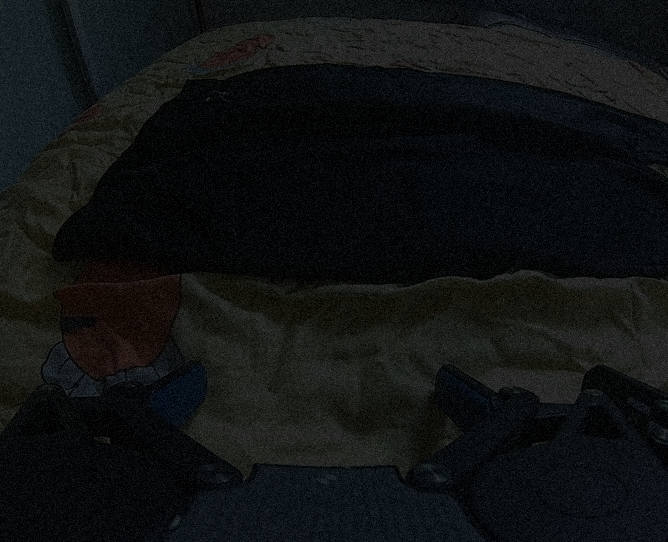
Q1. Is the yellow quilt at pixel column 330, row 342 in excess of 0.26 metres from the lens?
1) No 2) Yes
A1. 1

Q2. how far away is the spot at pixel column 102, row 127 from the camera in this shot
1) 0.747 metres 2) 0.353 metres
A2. 2

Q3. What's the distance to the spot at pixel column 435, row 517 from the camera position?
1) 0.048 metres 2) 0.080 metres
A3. 1

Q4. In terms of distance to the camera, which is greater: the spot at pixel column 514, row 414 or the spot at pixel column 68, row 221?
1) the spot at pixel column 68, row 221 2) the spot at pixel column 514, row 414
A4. 1

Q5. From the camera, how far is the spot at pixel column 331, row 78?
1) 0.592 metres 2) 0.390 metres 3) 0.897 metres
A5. 2

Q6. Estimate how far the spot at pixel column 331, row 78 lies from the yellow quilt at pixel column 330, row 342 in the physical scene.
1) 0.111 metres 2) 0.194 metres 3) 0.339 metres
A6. 3

